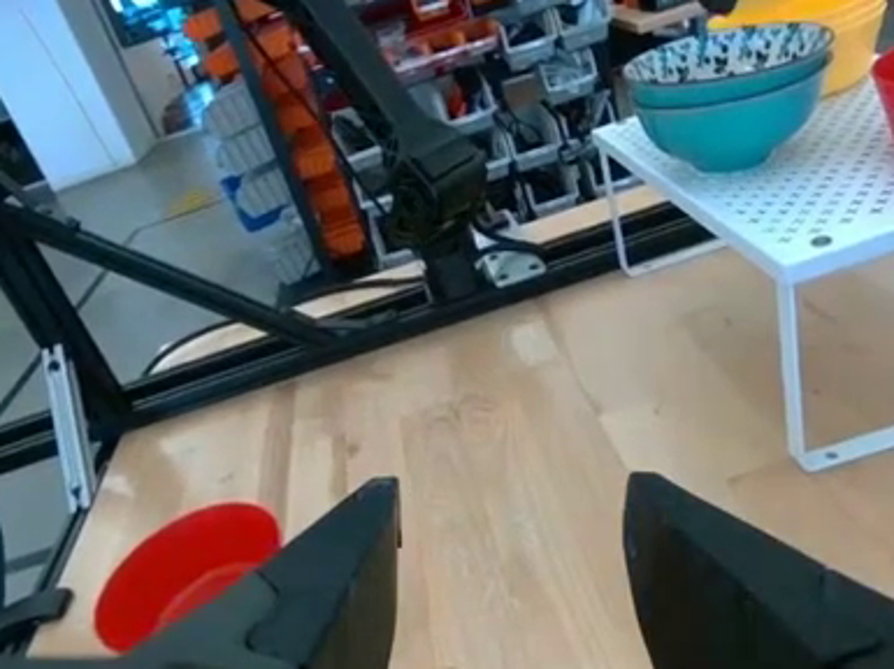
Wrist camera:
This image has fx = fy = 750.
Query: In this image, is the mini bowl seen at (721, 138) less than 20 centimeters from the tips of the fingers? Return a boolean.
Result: False
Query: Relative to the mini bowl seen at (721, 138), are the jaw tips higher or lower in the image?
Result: Lower
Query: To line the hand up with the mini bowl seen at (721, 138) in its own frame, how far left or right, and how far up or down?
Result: Right 15.7 centimeters / up 3.3 centimeters
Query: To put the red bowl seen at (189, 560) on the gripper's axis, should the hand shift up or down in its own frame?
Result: Down
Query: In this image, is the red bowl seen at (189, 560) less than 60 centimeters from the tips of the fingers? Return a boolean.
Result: True
